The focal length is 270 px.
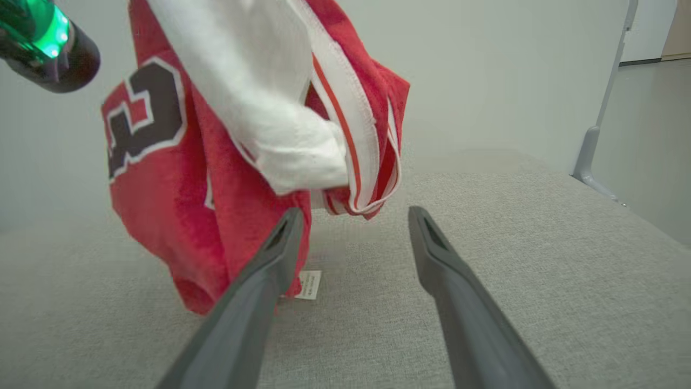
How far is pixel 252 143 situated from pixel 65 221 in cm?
58.1

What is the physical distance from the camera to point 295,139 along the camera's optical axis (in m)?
0.107

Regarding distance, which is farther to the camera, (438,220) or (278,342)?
(438,220)

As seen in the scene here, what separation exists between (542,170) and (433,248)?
0.398 m

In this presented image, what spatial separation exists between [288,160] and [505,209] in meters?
0.289

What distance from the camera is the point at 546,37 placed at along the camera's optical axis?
2.114ft

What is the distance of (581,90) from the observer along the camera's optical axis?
71.6 cm

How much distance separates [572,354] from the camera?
17.3cm

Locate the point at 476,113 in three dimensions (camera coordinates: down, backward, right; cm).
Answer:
(-22.3, -73.1, 36.3)

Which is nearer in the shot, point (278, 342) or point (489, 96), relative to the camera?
point (278, 342)

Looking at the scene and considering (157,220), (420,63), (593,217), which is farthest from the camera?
(420,63)

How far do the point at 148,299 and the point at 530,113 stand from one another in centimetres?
92.9

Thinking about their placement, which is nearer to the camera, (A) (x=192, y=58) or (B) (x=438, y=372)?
(A) (x=192, y=58)

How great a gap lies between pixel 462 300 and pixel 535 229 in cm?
26.6

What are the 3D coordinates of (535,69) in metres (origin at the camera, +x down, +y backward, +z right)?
(-0.325, -0.682, 0.499)

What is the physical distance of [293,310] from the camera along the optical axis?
225 mm

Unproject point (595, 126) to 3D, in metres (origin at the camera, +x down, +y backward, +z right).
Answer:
(-0.201, -0.769, 0.745)

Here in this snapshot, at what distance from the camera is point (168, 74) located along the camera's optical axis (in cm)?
11.6

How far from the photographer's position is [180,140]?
4.71 inches

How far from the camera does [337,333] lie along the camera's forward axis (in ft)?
0.675

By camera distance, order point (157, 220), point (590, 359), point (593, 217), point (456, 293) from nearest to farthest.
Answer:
point (456, 293) → point (157, 220) → point (590, 359) → point (593, 217)

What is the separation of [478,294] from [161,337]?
10.30 inches

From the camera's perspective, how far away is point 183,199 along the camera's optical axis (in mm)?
122
